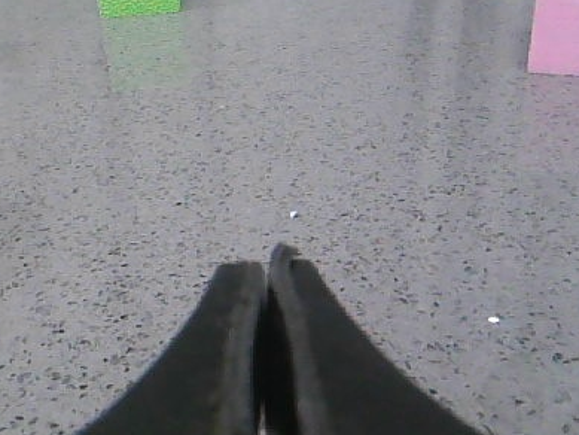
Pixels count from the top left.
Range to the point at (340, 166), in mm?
~320 millimeters
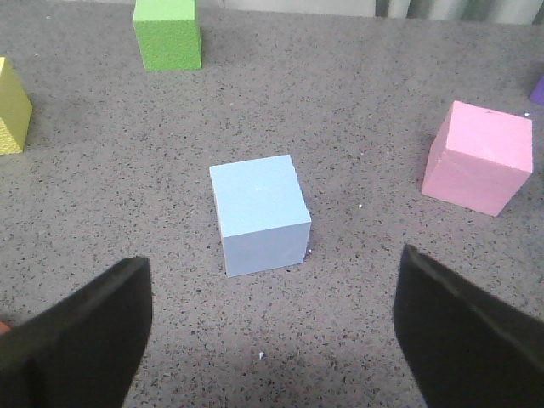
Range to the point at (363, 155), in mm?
~390 millimeters
